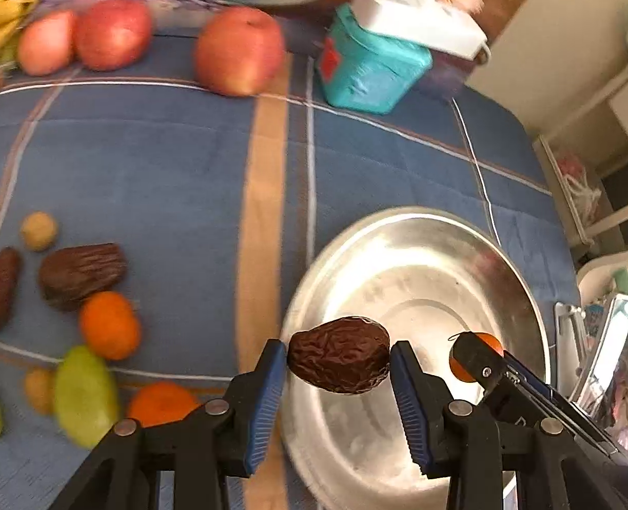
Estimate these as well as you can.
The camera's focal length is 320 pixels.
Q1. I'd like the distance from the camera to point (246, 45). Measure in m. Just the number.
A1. 0.186

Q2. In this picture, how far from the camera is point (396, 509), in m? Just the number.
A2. 0.143

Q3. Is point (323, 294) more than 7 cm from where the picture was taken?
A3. Yes

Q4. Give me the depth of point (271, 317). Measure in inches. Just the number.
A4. 7.1

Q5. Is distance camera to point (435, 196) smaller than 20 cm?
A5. No

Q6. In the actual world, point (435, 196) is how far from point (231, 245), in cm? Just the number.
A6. 17.8

